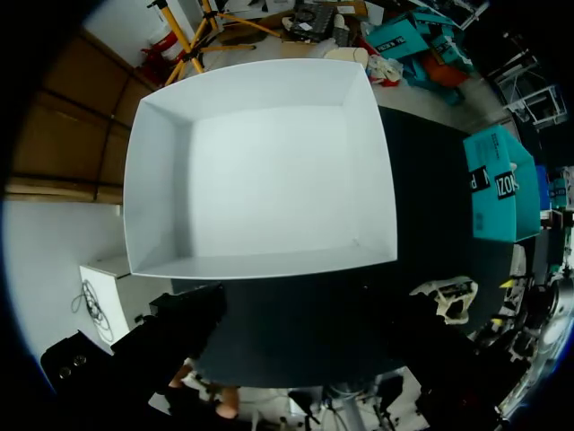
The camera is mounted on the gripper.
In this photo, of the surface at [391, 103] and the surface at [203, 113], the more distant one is the surface at [391, 103].
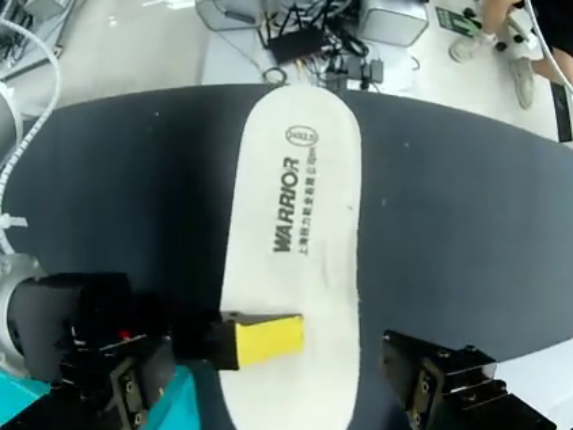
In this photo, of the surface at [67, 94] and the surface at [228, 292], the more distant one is the surface at [67, 94].
